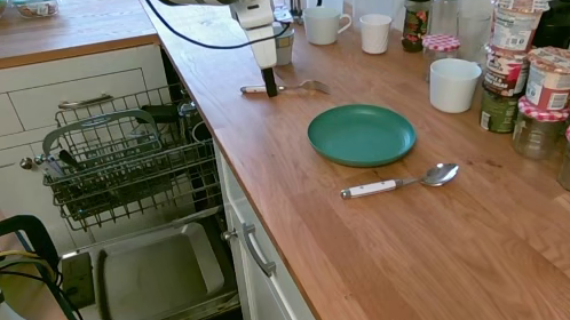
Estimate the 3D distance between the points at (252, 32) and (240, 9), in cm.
4.9
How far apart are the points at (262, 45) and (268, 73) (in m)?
0.093
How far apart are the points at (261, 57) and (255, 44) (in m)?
0.028
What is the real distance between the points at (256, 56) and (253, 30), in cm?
4.8
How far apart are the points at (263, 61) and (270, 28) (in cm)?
6.2
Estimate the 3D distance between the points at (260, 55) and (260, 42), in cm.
2.4
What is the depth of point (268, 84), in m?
0.919
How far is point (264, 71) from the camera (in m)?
0.896
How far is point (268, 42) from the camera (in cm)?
82.0
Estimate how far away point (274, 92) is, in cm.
93.7
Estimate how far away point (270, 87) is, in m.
0.927
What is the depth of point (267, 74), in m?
0.903
